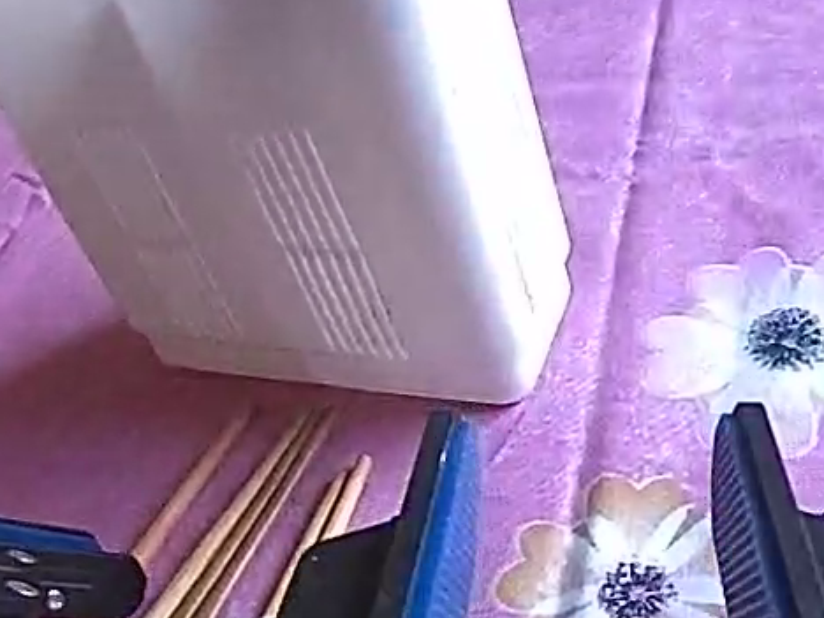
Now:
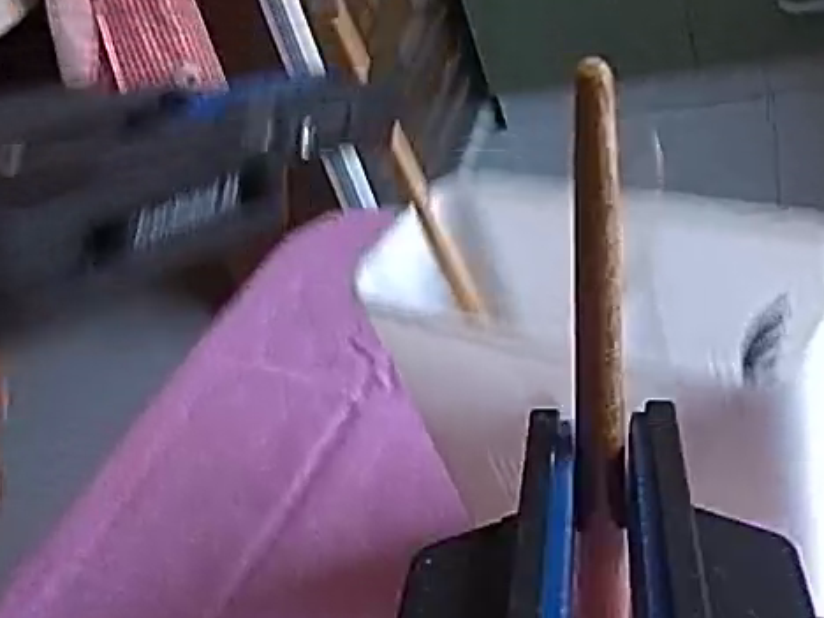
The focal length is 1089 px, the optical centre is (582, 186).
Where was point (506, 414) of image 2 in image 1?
[76, 58]
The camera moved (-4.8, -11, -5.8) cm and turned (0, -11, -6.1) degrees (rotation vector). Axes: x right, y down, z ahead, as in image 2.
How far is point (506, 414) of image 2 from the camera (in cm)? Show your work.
Same point in image 1: (76, 58)
Lens distortion: too large to triangulate
Depth ≈ 32.0 cm
